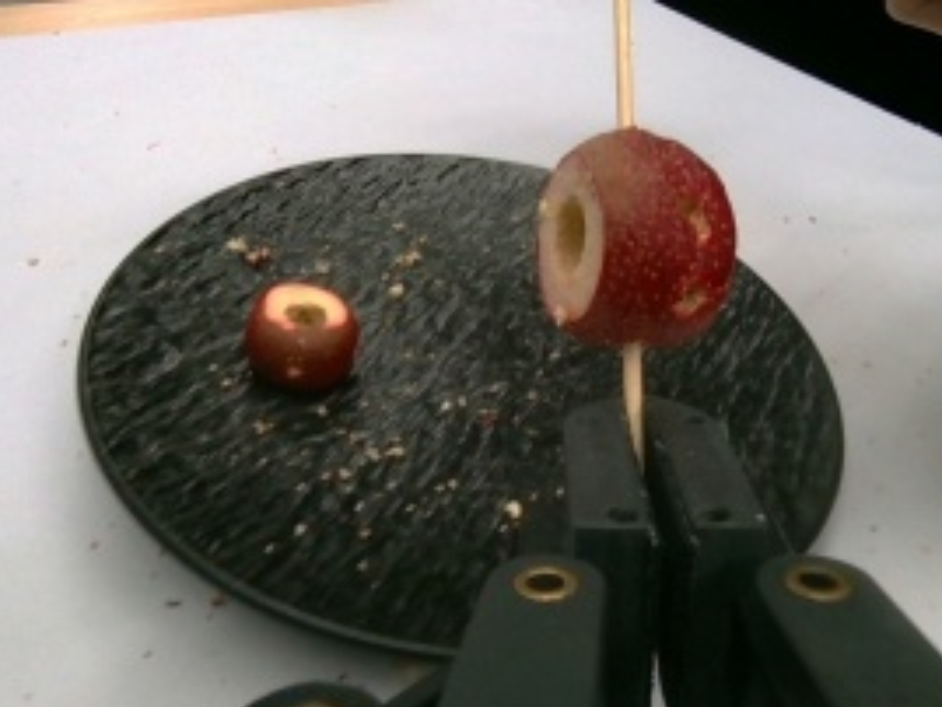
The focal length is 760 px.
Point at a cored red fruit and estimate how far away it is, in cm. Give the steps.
Location: (639, 236)
Edge pixels: (635, 131), (635, 341)
Size in the image = 341 - 131 = 210 px
Real size ≈ 2.4 cm
Depth = focal length · real size / size in the image = 760 · 2.4 / 210 = 8.7 cm
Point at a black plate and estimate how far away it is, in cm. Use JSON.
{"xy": [334, 498], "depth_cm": 17.9}
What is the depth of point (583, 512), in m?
0.077
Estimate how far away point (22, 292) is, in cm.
22.8
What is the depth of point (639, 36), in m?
0.520
